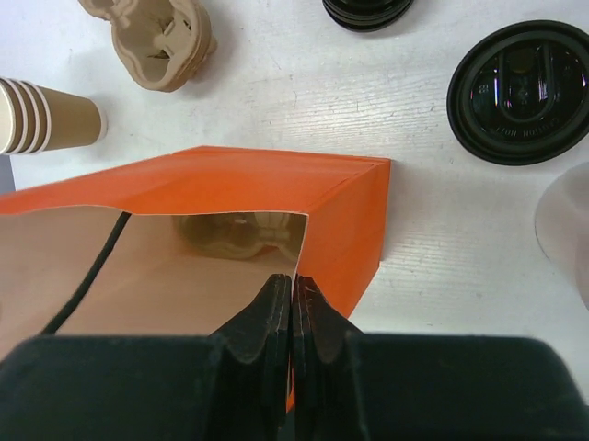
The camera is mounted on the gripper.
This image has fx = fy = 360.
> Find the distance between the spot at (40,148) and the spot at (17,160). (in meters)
~0.242 meters
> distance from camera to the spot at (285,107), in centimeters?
~39.4 centimeters
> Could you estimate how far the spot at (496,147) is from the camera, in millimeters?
~229 millimeters
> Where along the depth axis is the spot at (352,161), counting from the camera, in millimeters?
~355 millimeters
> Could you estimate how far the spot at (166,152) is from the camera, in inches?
~18.6 inches
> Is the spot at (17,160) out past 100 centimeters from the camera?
no
